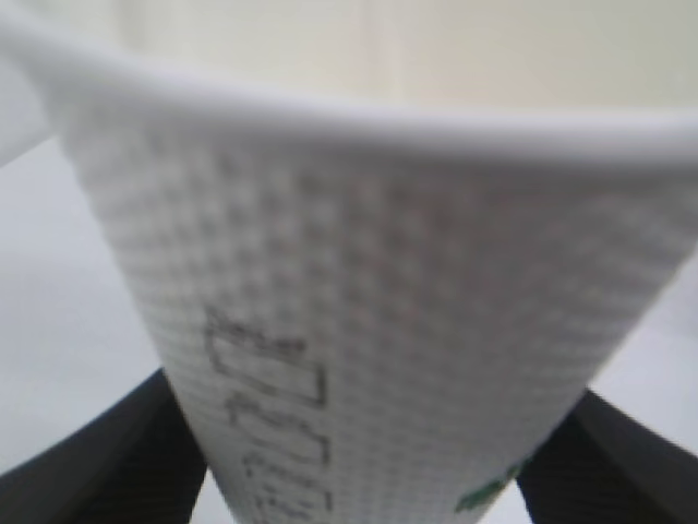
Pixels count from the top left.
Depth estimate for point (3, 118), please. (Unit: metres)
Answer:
The distance from the camera to point (3, 118) is 0.518 m.
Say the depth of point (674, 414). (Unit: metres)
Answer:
The depth of point (674, 414) is 0.288 m.
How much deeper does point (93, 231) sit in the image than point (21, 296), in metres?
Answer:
From the camera, point (93, 231) is more distant than point (21, 296) by 0.059 m.
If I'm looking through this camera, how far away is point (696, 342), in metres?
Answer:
In camera coordinates, point (696, 342) has a depth of 0.331 m.
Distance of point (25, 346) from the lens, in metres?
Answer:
Relative to the camera, point (25, 346) sits at a depth of 0.313 m.
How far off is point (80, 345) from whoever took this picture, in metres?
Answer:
Seen from the camera, point (80, 345) lies at a depth of 0.315 m.
